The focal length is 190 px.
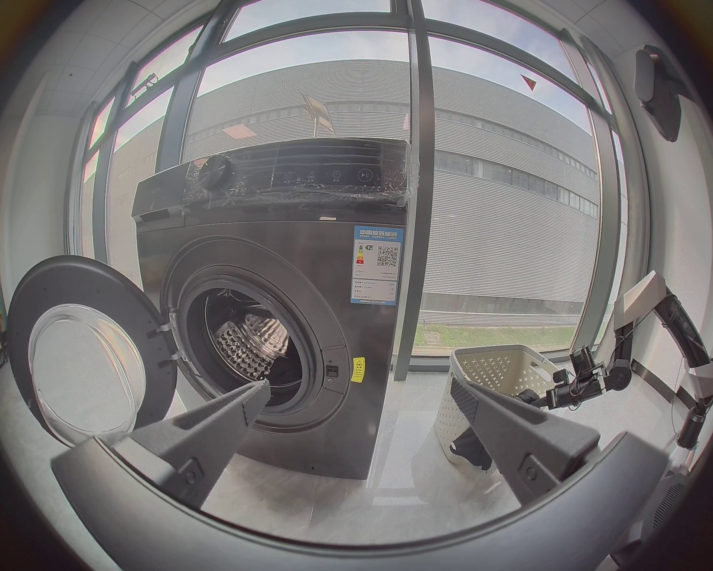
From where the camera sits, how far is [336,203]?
0.25 meters

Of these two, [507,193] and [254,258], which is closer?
[254,258]

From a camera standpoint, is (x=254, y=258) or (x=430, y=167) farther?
(x=430, y=167)

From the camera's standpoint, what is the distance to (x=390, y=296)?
279 millimetres

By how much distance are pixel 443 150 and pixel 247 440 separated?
134.5cm

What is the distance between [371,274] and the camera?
0.894ft

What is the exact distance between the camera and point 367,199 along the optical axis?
0.24 metres

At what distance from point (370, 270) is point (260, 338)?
559 mm

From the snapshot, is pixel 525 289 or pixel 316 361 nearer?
pixel 316 361

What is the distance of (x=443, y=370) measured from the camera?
0.98 metres

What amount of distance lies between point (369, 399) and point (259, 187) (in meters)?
0.41

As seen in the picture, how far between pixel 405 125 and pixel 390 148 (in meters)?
0.79

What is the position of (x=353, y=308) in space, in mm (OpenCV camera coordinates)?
(-4, 34, 288)

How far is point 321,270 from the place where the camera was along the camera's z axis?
0.906 feet

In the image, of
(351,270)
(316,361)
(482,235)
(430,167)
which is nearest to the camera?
(351,270)

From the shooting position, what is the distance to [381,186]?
0.23 metres

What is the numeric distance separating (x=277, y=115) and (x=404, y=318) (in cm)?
122.7

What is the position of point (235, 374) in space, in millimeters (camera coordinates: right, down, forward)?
(-325, 240, 440)

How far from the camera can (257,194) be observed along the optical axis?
244 millimetres

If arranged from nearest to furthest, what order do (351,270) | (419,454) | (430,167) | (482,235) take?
(351,270), (419,454), (430,167), (482,235)

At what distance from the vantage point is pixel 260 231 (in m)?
0.27

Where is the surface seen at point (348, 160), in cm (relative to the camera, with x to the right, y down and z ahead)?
(-1.1, -16.8, 23.3)

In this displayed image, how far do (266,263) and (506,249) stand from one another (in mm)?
1102
